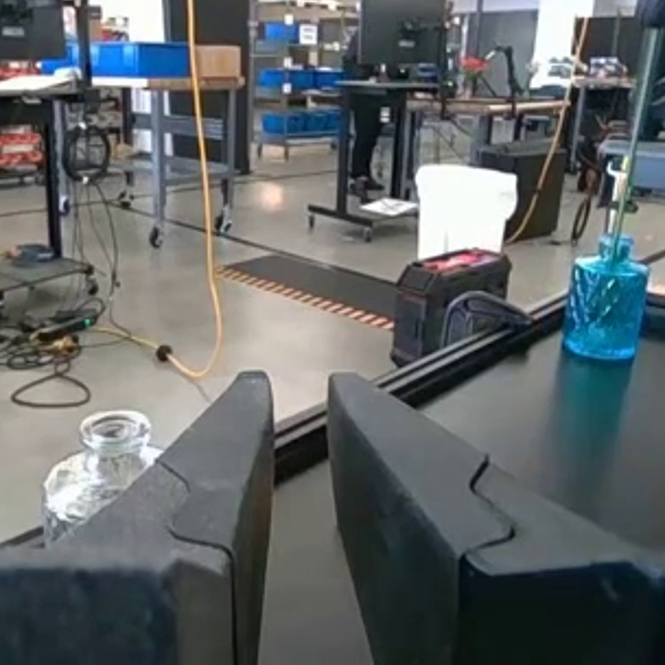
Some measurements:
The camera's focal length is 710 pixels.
Prompt: Actual length of the blue vase near (604, 318), please. (Unit: cm) No need to be exact.
Response: about 11 cm

